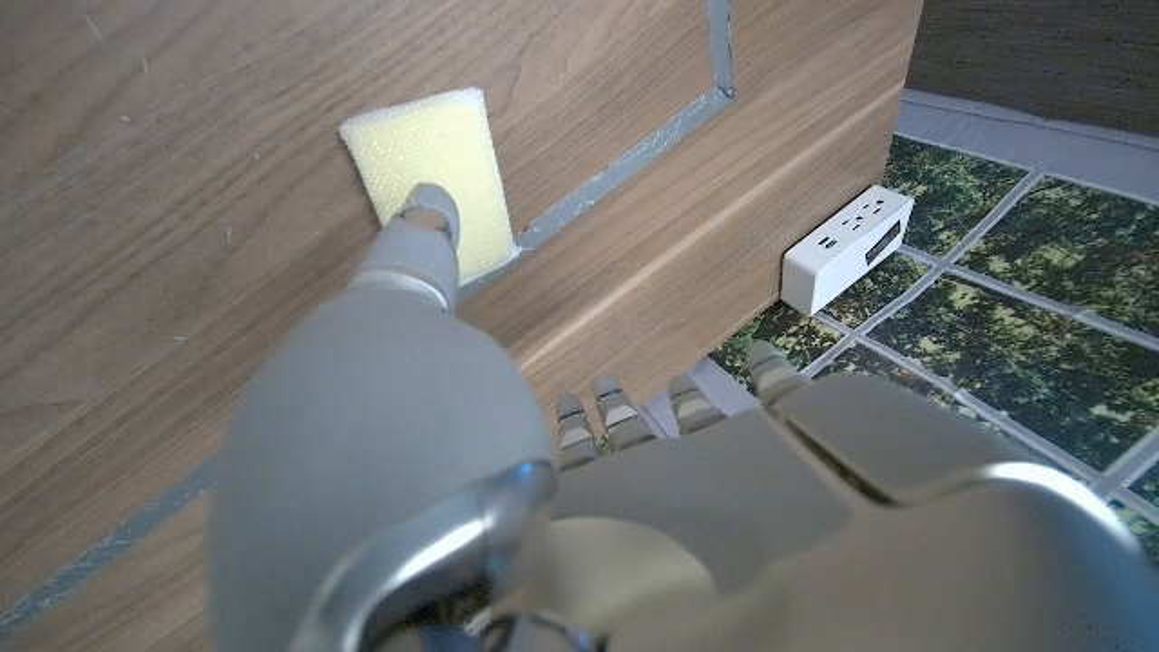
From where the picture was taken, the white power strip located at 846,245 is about 17.1 inches away.
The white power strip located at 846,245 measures 3.0 inches across.
